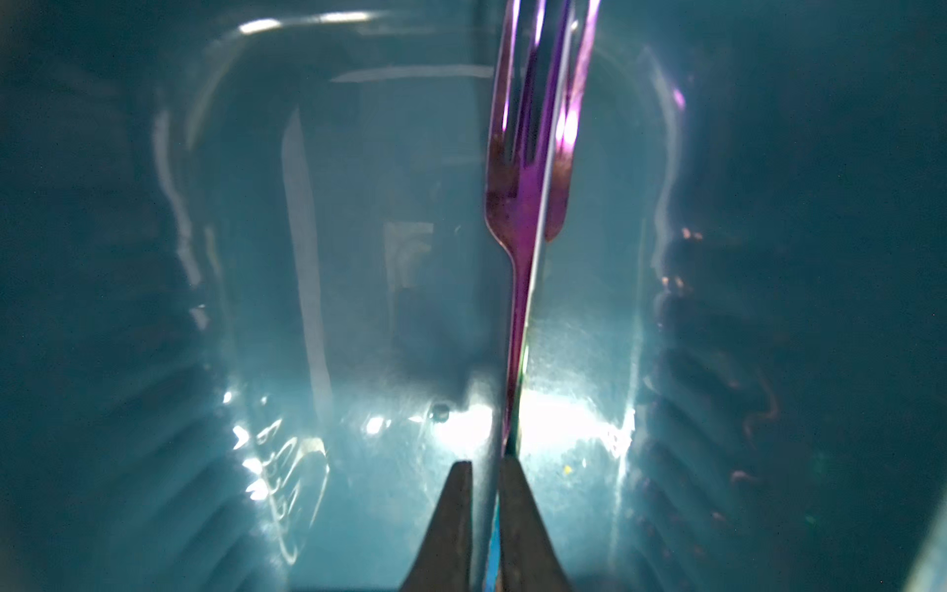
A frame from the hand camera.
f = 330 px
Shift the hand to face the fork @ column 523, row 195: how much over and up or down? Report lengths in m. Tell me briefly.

Translate 0.013 metres right and 0.068 metres up.

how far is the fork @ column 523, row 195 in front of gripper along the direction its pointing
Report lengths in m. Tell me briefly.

About 0.031 metres, forward only.

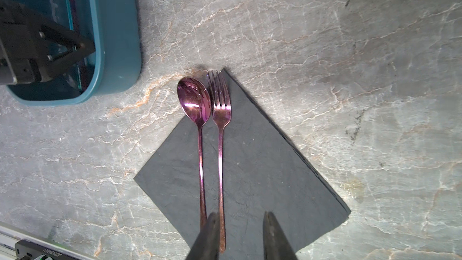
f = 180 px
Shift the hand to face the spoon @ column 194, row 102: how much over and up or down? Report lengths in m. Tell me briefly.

Translate 0.048 metres left and 0.011 metres up.

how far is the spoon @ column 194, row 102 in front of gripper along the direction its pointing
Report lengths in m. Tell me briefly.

About 0.125 metres, forward only.

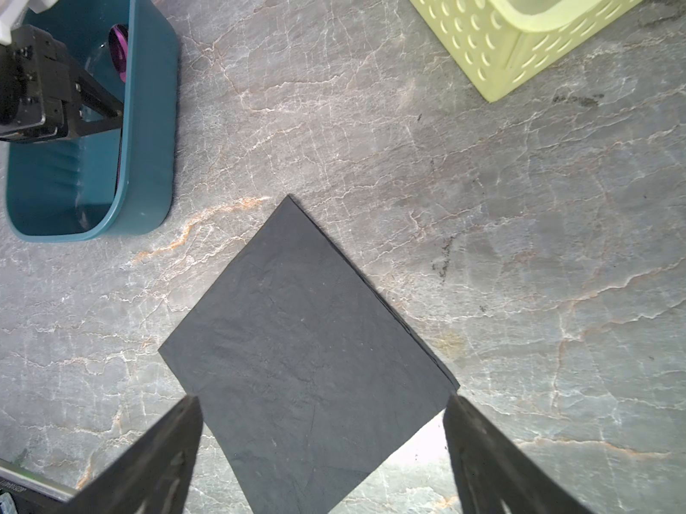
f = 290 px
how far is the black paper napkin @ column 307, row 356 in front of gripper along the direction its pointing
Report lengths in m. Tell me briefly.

About 0.117 metres, forward only.

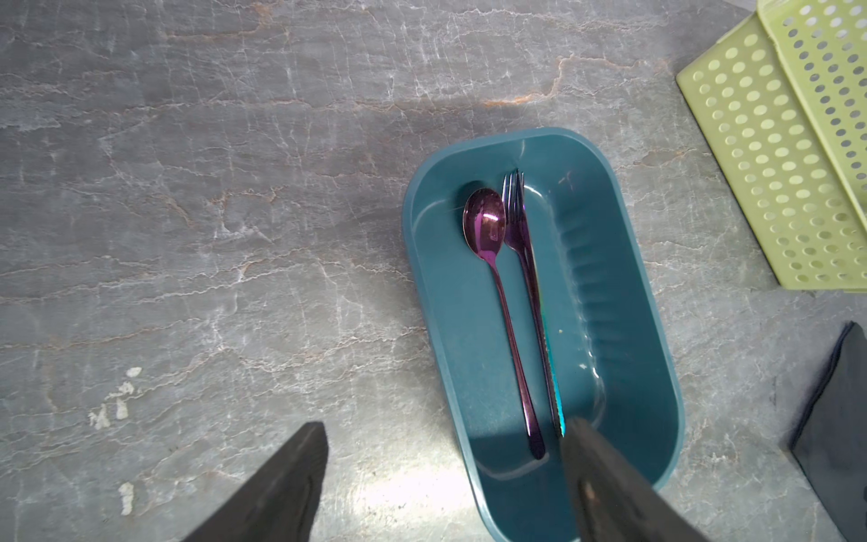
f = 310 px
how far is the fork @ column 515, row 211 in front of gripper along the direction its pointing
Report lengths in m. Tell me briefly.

About 0.187 metres, forward only.

